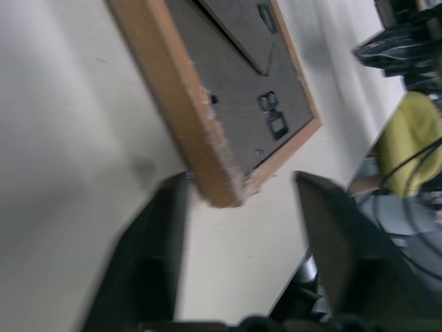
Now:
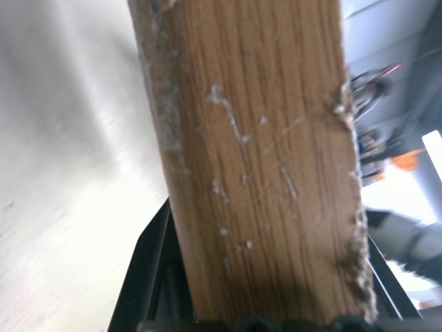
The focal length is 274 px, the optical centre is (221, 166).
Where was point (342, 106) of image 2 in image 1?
moved
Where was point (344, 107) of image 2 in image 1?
moved
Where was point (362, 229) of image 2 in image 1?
moved
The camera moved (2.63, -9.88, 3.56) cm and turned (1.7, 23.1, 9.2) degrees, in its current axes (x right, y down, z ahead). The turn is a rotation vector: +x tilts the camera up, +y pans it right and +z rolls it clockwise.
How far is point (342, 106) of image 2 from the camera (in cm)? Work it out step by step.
Match in image 1: it moved, so can't triangulate
Depth ~ 5.7 cm
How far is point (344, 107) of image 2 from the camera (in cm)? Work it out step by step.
Match in image 1: it moved, so can't triangulate
Depth ~ 5.7 cm
